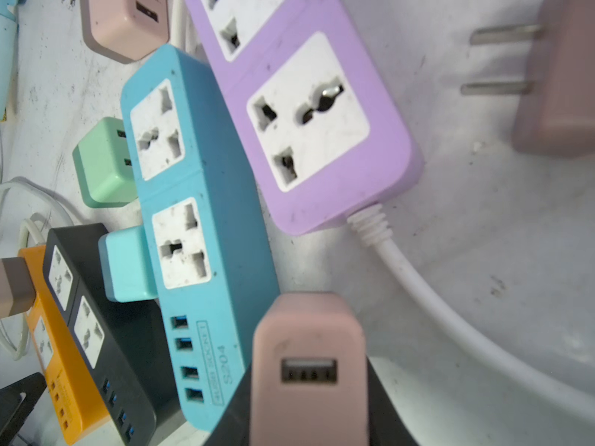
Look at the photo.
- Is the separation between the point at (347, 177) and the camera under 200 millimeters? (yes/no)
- Yes
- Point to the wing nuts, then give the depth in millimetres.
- I can't tell, because I don't see any wing nuts.
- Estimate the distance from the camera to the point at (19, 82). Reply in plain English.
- The point at (19, 82) sits 292 millimeters from the camera.
